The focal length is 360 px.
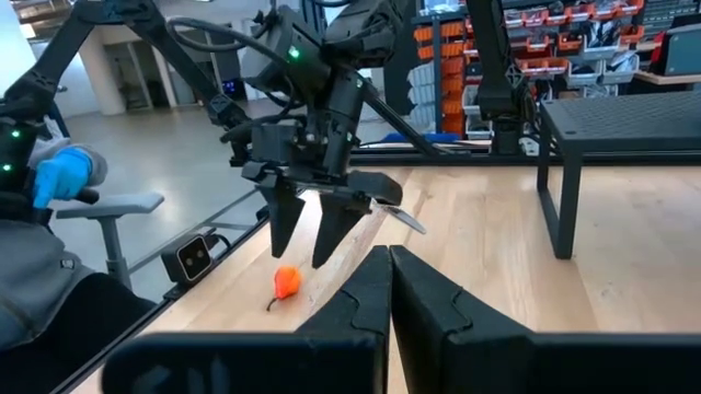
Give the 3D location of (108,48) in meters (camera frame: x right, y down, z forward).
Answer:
(-3.326, -2.063, 4.809)

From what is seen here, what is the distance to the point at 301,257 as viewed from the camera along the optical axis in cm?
45.9

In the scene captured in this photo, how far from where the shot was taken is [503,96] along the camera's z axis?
615 mm

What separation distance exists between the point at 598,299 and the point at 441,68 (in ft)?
7.811

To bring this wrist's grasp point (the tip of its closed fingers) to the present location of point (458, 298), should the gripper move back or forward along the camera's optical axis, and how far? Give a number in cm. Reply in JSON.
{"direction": "back", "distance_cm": 3.9}

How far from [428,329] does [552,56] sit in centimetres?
231.7

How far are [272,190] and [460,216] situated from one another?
0.280 metres

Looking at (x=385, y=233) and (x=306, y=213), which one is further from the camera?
(x=306, y=213)

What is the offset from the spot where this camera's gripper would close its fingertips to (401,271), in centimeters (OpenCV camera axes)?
(0.2, -0.1, -2.3)

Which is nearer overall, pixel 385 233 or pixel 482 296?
pixel 482 296

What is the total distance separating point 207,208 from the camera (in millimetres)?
2867

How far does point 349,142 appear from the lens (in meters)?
0.368

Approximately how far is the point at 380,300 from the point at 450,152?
0.671 m

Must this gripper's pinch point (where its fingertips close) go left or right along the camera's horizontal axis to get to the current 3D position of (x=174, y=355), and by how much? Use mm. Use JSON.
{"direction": "left", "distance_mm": 28}

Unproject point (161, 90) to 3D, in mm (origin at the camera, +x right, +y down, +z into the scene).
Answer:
(-2742, -1570, 5080)

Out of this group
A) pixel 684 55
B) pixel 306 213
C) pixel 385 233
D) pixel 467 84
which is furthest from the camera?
pixel 467 84

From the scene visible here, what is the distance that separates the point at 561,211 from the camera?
36.8cm

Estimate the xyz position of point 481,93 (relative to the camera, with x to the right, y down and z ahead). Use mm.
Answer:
(233, -189, 634)

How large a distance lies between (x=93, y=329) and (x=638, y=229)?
3.011ft

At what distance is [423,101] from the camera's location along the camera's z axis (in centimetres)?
266.6

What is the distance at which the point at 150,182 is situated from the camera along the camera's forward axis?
3.646 metres

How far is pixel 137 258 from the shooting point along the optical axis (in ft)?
7.332

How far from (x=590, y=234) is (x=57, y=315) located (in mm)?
903

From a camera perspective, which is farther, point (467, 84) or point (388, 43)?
point (467, 84)

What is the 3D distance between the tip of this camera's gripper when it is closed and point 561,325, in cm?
27.7

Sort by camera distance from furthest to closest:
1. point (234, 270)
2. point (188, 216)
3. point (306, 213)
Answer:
point (188, 216), point (306, 213), point (234, 270)

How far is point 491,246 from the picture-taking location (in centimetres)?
43.1
